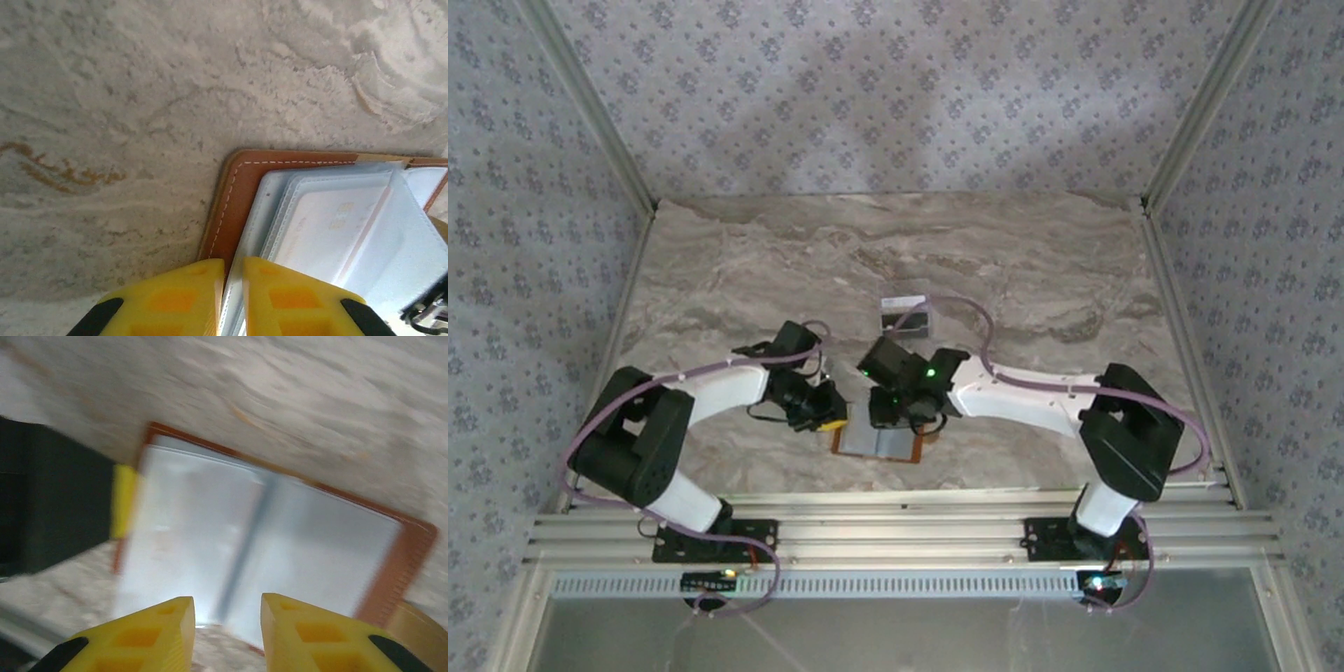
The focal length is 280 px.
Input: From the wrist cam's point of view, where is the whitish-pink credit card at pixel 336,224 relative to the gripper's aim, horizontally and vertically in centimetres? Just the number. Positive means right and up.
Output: (4.2, 0.4)
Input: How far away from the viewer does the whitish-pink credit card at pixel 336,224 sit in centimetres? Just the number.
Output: 11.0
